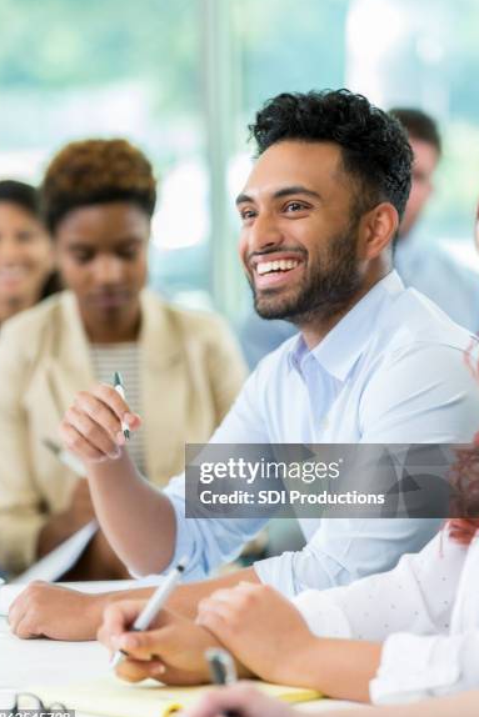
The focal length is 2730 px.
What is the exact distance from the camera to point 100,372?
5.38 meters

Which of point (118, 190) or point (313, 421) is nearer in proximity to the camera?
point (313, 421)

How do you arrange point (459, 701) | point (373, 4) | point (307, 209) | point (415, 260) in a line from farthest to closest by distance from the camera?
point (373, 4) > point (415, 260) > point (307, 209) > point (459, 701)

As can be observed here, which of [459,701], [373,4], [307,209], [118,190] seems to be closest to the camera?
[459,701]

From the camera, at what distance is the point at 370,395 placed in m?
2.92

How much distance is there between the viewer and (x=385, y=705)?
2.03 m

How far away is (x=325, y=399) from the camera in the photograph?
3.12 m

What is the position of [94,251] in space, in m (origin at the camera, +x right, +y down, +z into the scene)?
(-0.28, -0.21, 5.30)

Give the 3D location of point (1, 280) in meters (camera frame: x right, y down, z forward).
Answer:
(-0.56, -0.18, 6.42)

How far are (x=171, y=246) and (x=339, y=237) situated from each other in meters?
5.33

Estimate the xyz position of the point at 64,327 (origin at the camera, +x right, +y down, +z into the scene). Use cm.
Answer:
(-35, -6, 545)

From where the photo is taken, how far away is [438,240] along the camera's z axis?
26.2ft

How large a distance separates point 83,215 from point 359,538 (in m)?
2.58

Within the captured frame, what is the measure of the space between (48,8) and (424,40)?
1.20 m

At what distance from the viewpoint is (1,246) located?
252 inches

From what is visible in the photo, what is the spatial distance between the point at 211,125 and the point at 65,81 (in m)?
0.50

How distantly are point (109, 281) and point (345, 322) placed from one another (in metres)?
2.27

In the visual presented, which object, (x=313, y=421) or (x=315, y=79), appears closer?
(x=313, y=421)

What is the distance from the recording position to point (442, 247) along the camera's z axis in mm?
6542

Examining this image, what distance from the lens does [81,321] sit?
5411mm

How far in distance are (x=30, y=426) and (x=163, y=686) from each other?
3059mm

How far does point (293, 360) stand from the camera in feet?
10.6

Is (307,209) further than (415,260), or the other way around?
(415,260)
